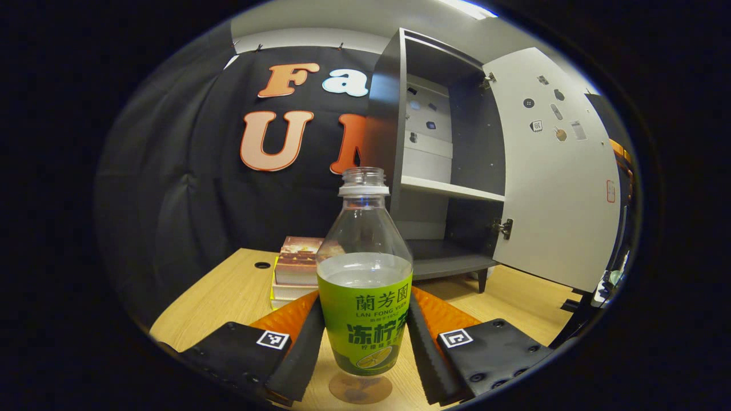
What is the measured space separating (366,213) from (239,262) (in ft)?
2.15

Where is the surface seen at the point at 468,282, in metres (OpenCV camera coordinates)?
(0.370, 0.303, 0.518)

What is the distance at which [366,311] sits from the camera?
87mm

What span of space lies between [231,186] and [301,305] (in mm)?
753

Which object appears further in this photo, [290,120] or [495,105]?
[290,120]

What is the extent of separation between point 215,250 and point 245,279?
1.356 feet

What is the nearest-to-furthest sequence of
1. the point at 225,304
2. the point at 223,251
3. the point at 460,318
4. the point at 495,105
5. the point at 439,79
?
1. the point at 460,318
2. the point at 225,304
3. the point at 495,105
4. the point at 439,79
5. the point at 223,251

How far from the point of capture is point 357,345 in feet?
0.28

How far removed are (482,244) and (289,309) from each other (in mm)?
539

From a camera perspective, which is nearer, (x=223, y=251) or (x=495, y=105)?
(x=495, y=105)

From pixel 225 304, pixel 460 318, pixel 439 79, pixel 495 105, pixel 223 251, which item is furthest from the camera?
pixel 223 251

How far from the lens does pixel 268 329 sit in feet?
0.23

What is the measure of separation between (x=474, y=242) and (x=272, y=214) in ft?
2.44

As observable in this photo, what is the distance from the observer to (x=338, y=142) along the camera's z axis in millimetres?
688

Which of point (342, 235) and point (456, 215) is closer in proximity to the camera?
point (342, 235)

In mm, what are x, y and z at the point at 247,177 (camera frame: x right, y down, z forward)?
(-477, -139, 630)

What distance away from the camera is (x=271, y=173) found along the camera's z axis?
648 mm

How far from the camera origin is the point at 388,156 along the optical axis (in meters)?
0.34

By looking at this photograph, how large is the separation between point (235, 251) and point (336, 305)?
834 millimetres

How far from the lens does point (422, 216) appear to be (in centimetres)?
61.0

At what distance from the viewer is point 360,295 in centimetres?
8.7

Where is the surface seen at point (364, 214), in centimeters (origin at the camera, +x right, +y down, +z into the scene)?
(0.0, 0.5, 10.8)

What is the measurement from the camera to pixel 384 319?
89 millimetres
